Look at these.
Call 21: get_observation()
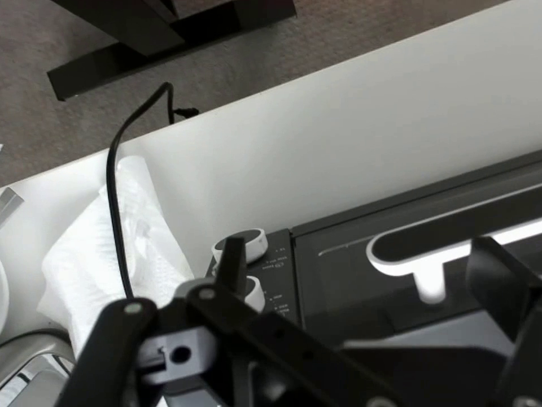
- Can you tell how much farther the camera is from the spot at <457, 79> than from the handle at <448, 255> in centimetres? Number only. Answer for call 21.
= 19.3
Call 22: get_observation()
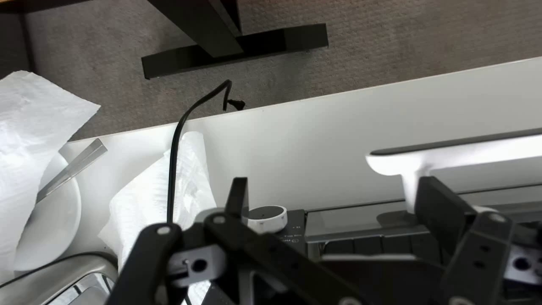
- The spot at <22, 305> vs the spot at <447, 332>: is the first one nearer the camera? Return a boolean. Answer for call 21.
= False
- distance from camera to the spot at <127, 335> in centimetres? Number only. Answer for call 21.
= 9.7
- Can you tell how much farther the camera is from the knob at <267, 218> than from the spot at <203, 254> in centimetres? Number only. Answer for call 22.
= 17.4
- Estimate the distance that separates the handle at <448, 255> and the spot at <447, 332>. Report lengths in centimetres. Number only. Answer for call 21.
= 3.5
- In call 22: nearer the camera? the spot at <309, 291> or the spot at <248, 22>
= spot at <309, 291>
